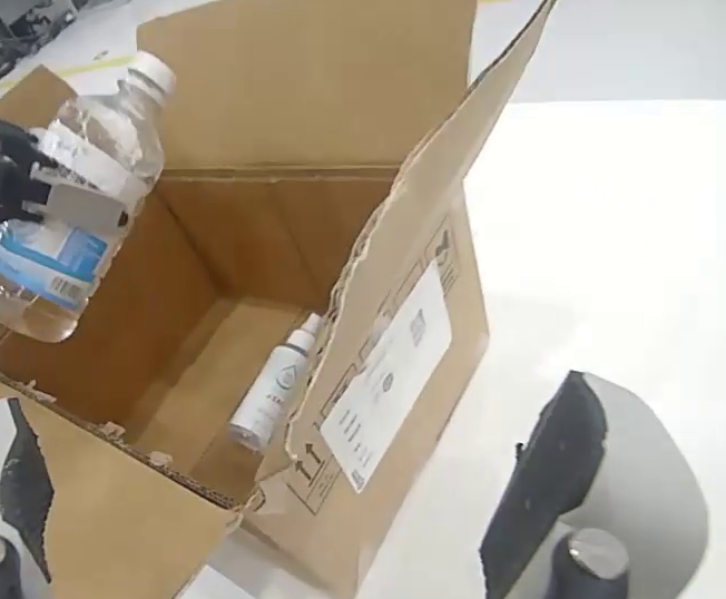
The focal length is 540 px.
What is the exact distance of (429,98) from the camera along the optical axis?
0.37 metres

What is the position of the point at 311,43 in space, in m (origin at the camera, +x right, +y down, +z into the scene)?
(-0.040, -0.176, 0.396)

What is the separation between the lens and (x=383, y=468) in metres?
0.38

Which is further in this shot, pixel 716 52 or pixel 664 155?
pixel 716 52

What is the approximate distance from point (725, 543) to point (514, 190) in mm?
410

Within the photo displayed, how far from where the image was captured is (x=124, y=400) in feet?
1.61

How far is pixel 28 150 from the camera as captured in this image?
0.890 ft

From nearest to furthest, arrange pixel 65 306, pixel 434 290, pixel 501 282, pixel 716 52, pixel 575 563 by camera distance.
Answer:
pixel 575 563 < pixel 65 306 < pixel 434 290 < pixel 501 282 < pixel 716 52

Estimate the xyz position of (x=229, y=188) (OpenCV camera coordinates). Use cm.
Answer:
(-11.9, -9.4, 46.8)

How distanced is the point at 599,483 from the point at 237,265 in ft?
1.59

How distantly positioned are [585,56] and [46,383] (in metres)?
1.75

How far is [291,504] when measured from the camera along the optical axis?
0.938 ft

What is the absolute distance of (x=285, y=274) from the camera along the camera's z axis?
515mm

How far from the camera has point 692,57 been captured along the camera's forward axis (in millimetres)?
1565

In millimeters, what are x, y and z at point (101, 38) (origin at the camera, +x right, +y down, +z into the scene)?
(-1734, -1720, 3545)

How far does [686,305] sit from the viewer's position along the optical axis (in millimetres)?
497

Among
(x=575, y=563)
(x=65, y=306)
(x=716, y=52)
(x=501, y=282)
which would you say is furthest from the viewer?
(x=716, y=52)

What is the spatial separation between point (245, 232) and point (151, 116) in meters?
0.18

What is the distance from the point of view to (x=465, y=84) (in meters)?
0.35

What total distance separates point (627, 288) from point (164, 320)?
44.2 cm

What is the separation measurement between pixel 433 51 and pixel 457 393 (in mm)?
258

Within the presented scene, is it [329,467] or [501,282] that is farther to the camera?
[501,282]
